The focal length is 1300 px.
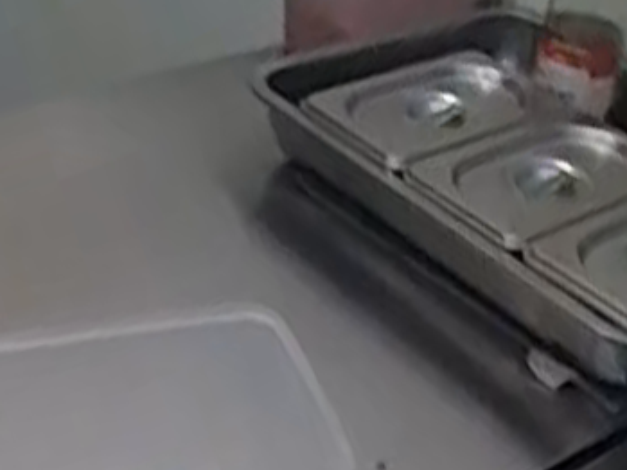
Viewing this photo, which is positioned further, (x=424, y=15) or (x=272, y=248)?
(x=424, y=15)

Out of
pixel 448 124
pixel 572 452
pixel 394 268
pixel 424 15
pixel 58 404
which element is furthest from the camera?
pixel 424 15

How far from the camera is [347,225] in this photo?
839mm

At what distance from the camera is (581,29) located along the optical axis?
94.7 cm

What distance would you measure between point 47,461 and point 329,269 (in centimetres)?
26.1

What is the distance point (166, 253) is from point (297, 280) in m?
0.161

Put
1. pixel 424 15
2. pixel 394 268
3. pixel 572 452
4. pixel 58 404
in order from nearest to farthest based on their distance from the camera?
pixel 58 404
pixel 572 452
pixel 394 268
pixel 424 15

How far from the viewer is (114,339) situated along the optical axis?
607 millimetres

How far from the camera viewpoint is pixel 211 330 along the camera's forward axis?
622mm

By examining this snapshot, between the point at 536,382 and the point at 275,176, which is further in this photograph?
the point at 275,176

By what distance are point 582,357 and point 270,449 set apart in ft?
0.649

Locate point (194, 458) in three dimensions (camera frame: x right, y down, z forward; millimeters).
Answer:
(-59, 112, 649)

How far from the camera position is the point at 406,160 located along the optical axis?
0.844 meters

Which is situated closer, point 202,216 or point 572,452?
point 572,452

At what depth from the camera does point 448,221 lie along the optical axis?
816mm

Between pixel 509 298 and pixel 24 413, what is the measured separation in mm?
304

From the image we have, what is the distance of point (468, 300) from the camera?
0.788 metres

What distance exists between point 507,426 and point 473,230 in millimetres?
126

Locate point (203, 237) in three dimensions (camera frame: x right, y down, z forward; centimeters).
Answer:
(-8.0, 0.2, 94.7)

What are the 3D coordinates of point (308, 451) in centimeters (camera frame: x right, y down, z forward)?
(-0.3, 11.2, 67.0)

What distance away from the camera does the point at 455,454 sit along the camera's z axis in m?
0.752

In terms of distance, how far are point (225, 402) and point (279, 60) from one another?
0.378m

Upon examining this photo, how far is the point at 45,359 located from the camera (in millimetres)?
596
